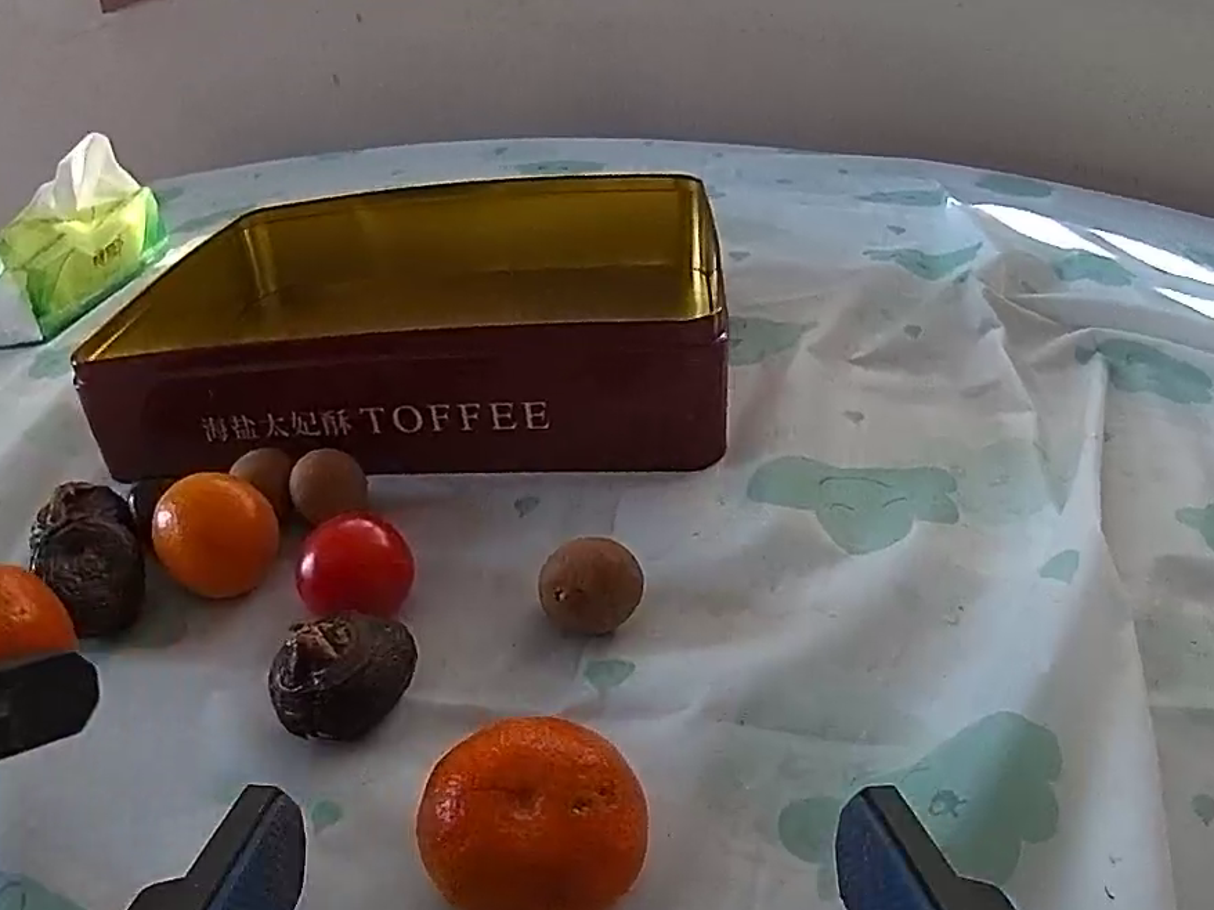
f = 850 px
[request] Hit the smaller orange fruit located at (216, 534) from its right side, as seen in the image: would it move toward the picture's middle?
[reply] No
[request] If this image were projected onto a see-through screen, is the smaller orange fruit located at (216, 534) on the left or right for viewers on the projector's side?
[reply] Left
